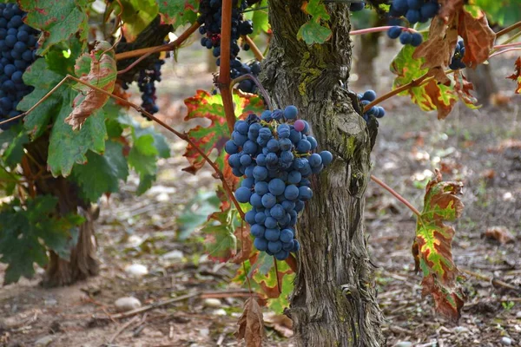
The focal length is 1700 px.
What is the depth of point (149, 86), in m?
1.917
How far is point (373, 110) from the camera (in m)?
1.729
